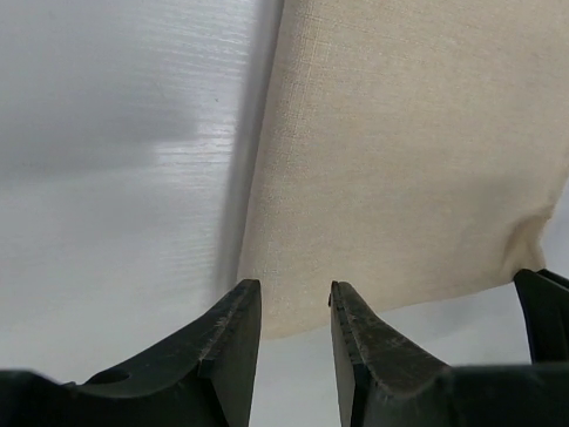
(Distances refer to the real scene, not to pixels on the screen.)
Please estimate how far pixel (102, 6) lies from pixel (278, 97). Reply in plain English.
I'd say 0.070 m.
Please estimate how far pixel (476, 114) lies from pixel (331, 368). Reply in plain English.
I'd say 0.183 m.
Please estimate how far pixel (238, 79) lies from pixel (83, 22). Reply in plain English.
I'd say 0.055 m.
Would you say pixel (331, 368) lies more than 0.2 m from where the camera is? Write 1 for yes and 0 for no.
1
